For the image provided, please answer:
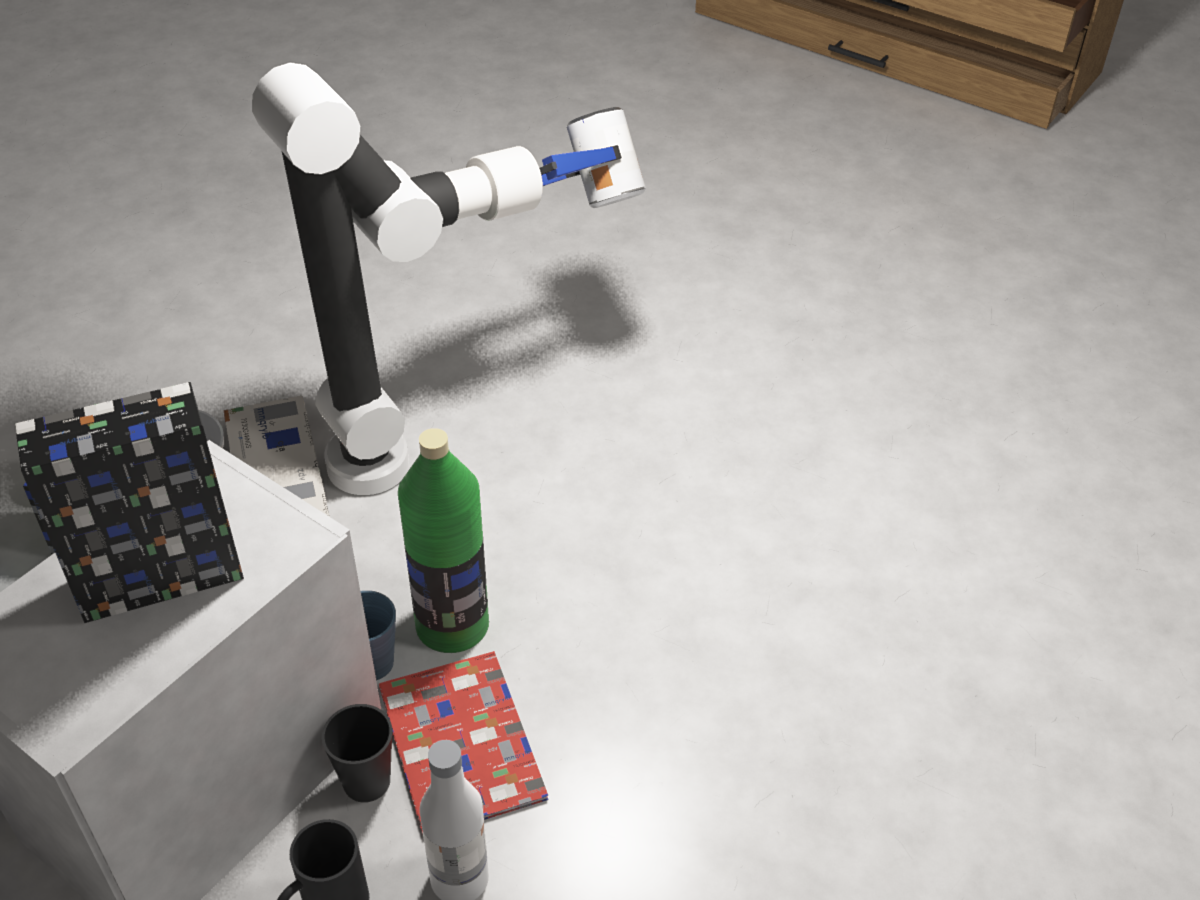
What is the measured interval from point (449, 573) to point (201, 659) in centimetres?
35.4

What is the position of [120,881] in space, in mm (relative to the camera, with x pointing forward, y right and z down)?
(1244, -439, 395)

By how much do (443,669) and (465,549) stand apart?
0.569 ft

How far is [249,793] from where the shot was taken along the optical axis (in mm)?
1359

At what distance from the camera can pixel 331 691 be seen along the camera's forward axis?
1402 mm

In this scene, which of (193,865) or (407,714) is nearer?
(193,865)

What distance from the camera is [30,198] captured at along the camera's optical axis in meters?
2.228

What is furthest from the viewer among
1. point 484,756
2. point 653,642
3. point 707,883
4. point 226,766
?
point 653,642

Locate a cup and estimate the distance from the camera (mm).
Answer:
(358, 743), 1464 mm

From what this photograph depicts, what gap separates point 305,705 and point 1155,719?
0.945 m

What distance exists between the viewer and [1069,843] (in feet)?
4.694

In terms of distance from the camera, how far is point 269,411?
1.842 metres

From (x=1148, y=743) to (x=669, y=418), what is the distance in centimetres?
73.2

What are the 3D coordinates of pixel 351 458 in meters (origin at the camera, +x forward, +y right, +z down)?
(1.753, -0.321, 0.011)

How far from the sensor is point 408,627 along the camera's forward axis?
161.9cm

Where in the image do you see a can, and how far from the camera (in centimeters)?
[611,173], 167.2 centimeters

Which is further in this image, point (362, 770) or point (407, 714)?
point (407, 714)

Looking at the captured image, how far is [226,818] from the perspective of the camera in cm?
134.5

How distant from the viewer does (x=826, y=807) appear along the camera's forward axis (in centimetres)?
145.7
